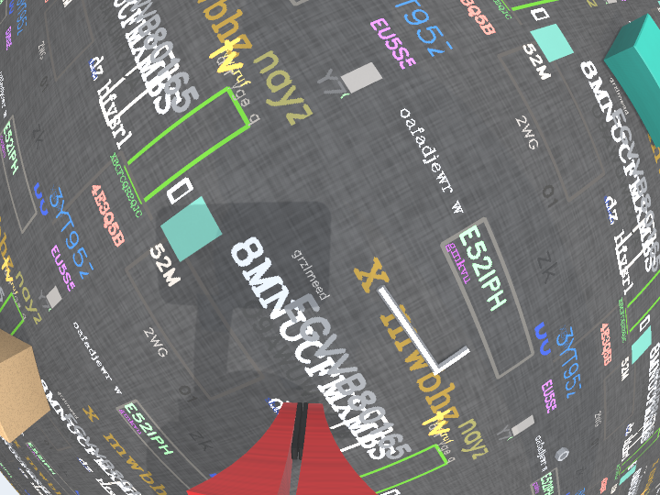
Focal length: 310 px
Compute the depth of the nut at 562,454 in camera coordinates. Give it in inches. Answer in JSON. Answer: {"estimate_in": 5.7}
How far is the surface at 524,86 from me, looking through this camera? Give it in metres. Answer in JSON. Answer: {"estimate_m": 0.118}
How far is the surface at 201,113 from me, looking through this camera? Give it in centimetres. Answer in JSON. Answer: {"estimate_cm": 12.3}
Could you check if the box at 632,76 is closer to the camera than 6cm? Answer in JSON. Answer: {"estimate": false}
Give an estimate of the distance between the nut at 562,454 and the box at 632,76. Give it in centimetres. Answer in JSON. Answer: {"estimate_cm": 25.2}
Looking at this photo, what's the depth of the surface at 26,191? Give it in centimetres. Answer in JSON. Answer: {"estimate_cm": 12.8}
